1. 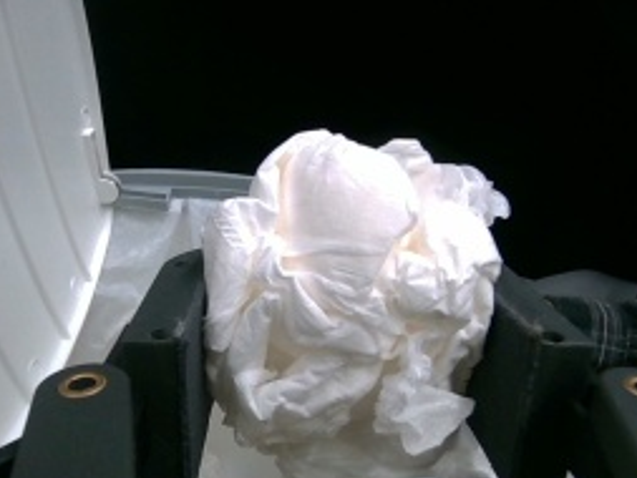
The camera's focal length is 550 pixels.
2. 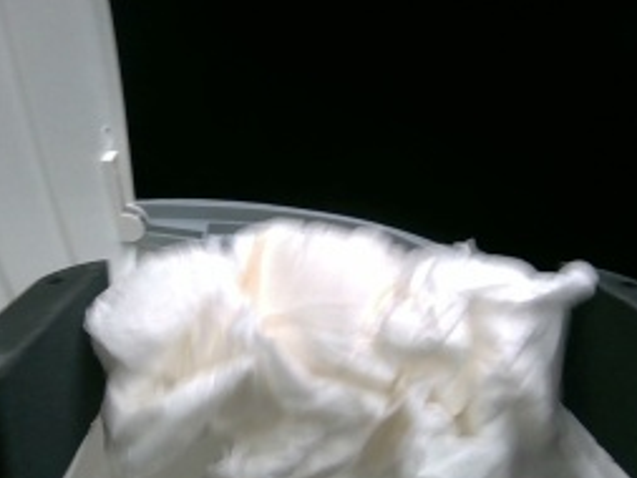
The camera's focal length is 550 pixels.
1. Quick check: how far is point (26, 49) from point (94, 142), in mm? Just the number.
47
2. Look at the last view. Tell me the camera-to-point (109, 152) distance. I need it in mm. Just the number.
191
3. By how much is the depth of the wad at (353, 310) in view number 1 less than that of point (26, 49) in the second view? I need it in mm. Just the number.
51
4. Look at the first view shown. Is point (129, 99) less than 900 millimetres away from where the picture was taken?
no
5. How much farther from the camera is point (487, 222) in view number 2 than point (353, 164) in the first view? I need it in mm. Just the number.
1172
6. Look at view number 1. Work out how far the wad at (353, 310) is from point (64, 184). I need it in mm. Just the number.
170
